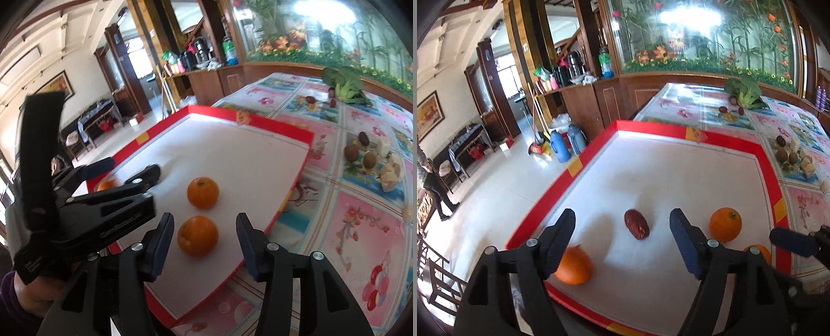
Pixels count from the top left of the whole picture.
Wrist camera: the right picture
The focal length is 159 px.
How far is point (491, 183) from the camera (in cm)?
164.8
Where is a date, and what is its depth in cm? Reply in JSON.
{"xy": [636, 228], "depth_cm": 13.2}
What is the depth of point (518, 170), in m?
1.728
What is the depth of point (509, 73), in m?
3.154
